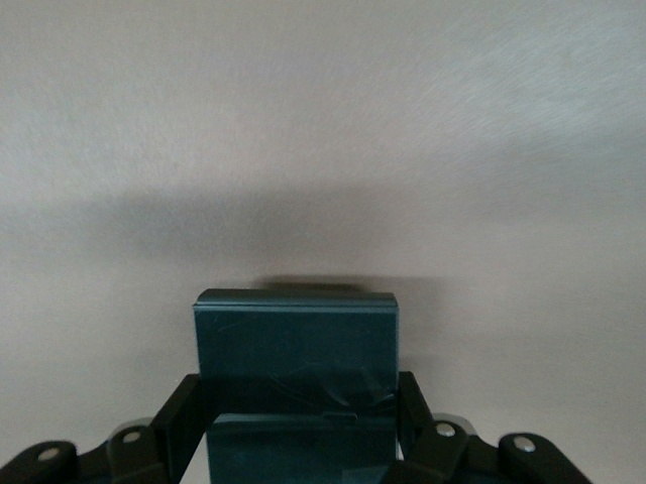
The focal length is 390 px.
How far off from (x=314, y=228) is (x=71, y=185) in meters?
0.11

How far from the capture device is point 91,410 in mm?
186

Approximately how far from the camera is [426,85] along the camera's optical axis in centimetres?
14.3

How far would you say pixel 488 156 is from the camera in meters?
0.14

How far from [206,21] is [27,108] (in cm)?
8.5

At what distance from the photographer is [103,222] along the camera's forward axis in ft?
0.55

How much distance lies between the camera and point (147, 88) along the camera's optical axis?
0.15m

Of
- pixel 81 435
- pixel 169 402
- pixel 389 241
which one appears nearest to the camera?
pixel 169 402

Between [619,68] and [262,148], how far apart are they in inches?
5.14

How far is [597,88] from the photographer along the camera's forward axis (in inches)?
5.39

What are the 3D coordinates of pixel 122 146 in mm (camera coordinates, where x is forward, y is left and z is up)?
(160, 84, 40)

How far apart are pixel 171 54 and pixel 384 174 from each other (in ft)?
0.31

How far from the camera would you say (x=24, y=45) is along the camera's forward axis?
15.6 centimetres

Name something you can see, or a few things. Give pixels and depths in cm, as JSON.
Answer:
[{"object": "small black rectangular phone", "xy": [295, 348], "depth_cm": 13.6}]

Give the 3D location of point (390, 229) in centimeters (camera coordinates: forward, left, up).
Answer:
(15.5, -2.6, 0.6)

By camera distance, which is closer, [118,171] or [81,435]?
[118,171]

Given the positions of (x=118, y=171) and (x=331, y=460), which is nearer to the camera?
(x=331, y=460)

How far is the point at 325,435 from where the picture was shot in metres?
0.14
